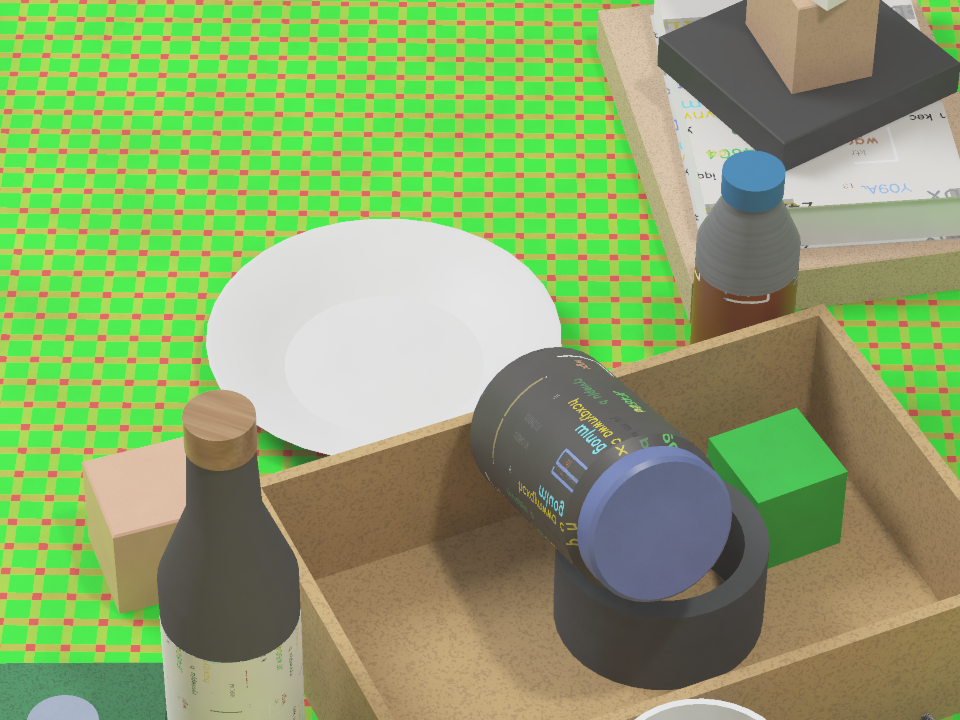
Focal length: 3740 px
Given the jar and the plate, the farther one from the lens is the plate.
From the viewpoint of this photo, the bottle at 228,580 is 5.1 feet away.
